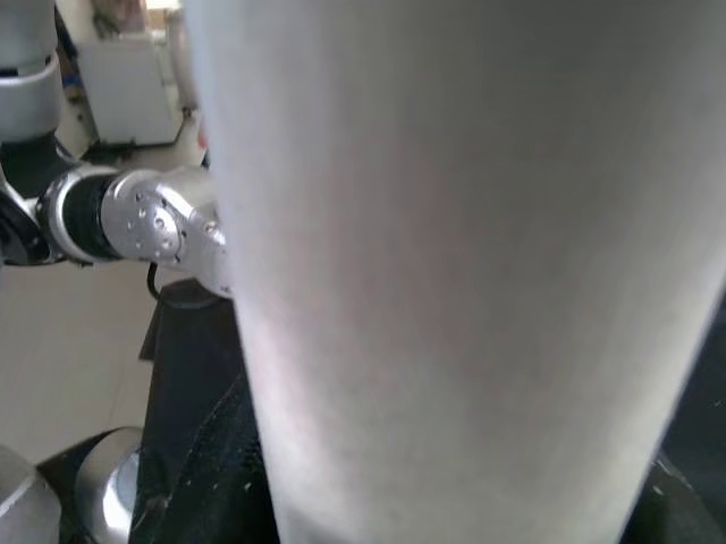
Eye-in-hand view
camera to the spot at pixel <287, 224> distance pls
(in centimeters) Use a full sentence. The distance from the camera to the spot at pixel <287, 224> is 4.8 centimeters.
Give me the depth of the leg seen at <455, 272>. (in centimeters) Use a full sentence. Looking through the camera, the leg seen at <455, 272> is about 4.5 centimeters away.
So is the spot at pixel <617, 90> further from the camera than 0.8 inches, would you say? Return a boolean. true
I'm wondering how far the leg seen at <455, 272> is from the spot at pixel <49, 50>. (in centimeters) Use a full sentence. The distance of the spot at pixel <49, 50> from the leg seen at <455, 272> is about 34.9 centimeters.
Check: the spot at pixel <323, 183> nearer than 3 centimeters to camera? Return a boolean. false
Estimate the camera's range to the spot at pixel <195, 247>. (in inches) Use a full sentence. Along the camera's viewing axis, the spot at pixel <195, 247> is 11.1 inches out.
